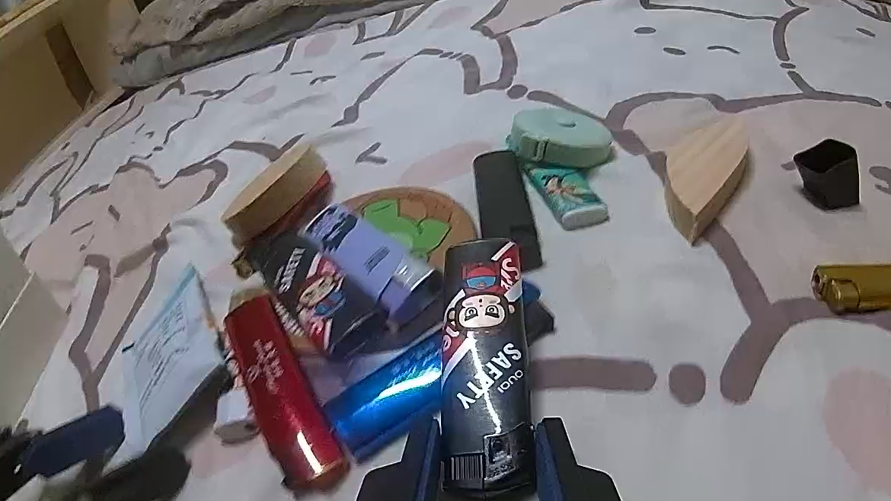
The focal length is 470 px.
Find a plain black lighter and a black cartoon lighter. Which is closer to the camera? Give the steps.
Plain black lighter: at (503, 202), depth ≈ 19.2 cm
Black cartoon lighter: at (484, 366), depth ≈ 12.8 cm
Depths: 12.8 < 19.2
Closer to the camera: black cartoon lighter
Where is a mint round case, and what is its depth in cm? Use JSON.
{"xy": [560, 138], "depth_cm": 20.1}
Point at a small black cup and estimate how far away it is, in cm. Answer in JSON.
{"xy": [827, 177], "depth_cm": 16.0}
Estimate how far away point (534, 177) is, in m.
0.21
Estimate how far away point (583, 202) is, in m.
0.19
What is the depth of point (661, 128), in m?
0.23
